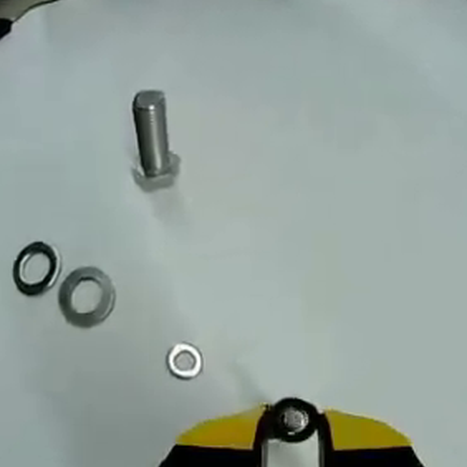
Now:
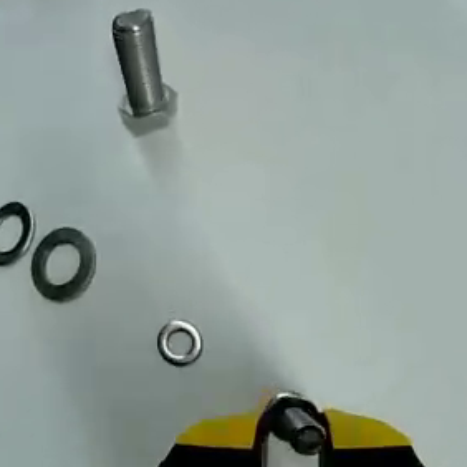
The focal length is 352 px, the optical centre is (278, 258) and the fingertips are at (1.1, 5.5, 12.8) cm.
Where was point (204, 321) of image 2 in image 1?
[207, 344]
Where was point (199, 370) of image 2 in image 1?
[201, 383]
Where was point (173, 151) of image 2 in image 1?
[177, 206]
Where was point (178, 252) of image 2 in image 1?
[182, 289]
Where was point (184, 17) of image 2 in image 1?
[184, 71]
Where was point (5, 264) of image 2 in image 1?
[34, 293]
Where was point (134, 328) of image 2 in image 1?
[147, 349]
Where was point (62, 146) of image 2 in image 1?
[81, 196]
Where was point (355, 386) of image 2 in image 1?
[351, 397]
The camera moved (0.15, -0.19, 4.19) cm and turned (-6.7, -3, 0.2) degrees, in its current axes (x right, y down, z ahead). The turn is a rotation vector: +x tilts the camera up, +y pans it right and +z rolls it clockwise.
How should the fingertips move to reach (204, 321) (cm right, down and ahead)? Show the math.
Match in image 1: (207, 344)
Lens distortion: too large to triangulate
Depth by eye ≈ 14.6 cm
Right of the camera ≈ -3.2 cm
Down from the camera ≈ 2.7 cm
From the fingertips = (right, down, depth) − fingertips = (-3.2, 2.7, 14.6) − (1.1, 5.5, 12.8) = (-4.3, -2.8, 1.8) cm
Between the fingers? no
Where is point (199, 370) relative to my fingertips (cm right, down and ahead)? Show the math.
Match in image 1: (201, 383)
Lens distortion: too large to triangulate
Depth by eye ≈ 13.9 cm
Right of the camera ≈ -3.3 cm
Down from the camera ≈ 4.7 cm
From the fingertips = (right, down, depth) − fingertips = (-3.3, 4.7, 13.9) − (1.1, 5.5, 12.8) = (-4.4, -0.8, 1.1) cm
Between the fingers? maybe
